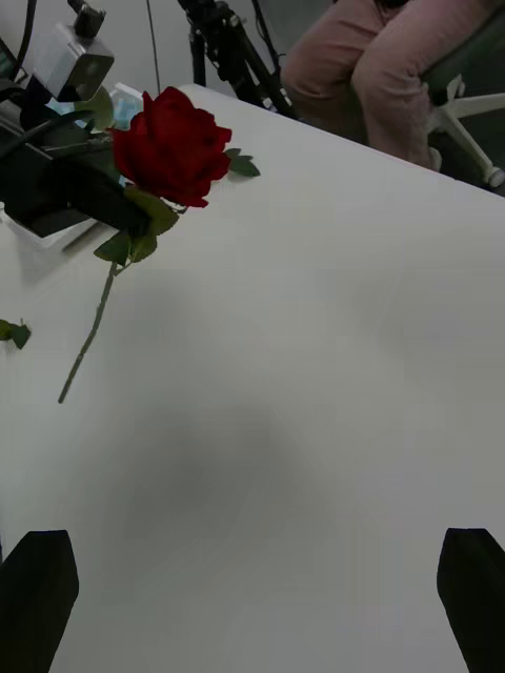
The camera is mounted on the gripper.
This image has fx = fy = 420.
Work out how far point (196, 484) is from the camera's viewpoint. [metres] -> 0.436 metres.
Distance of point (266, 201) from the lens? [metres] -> 0.666 metres.
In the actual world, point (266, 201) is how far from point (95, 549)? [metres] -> 0.538 metres.
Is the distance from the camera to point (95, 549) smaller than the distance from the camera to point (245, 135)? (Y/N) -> Y.
